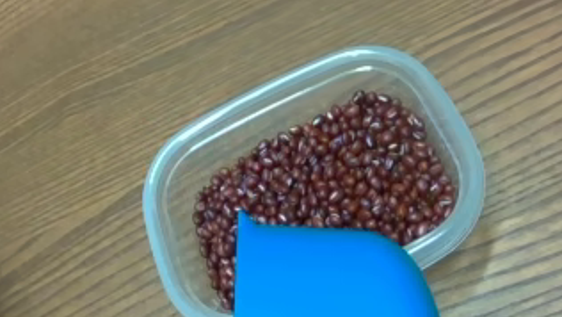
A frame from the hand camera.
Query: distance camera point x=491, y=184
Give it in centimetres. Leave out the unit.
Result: 32.3
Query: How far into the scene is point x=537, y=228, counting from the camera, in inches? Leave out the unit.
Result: 12.1
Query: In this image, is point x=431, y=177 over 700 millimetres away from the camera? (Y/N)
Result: N
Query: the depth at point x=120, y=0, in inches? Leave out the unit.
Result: 18.2
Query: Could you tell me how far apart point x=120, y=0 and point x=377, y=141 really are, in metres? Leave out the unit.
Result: 0.265
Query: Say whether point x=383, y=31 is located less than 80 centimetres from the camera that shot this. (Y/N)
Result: Y
